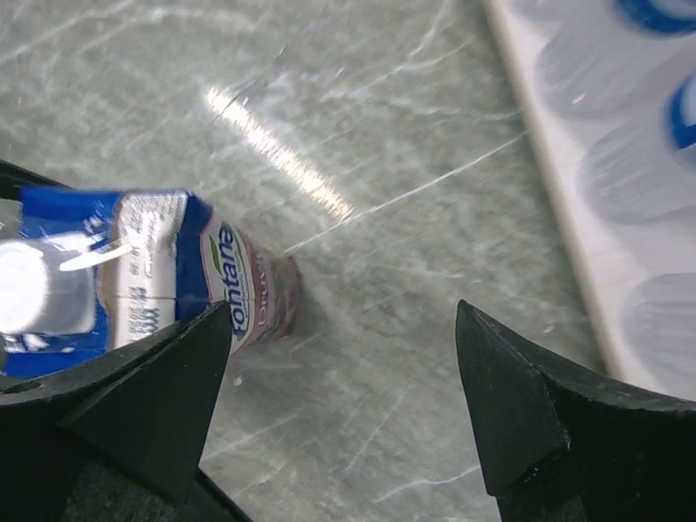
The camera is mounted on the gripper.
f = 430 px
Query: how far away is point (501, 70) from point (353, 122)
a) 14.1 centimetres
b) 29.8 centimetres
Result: a
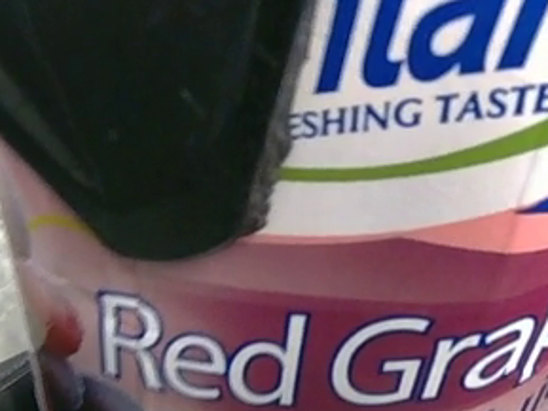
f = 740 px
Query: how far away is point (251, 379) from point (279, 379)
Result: 0.3 centimetres
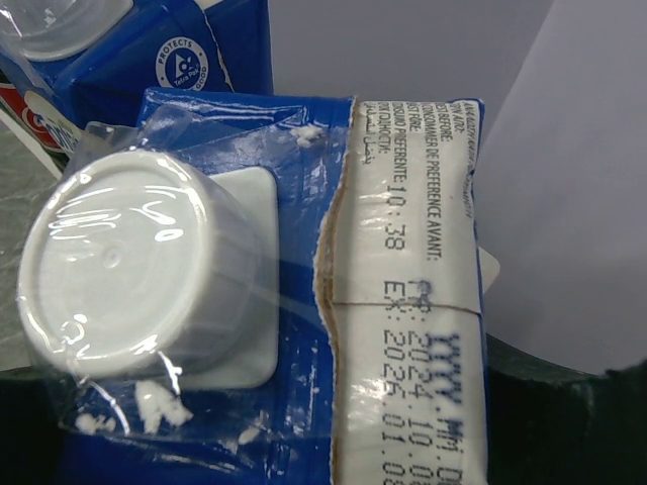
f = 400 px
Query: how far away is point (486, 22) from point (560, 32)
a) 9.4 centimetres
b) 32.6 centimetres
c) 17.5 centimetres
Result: a
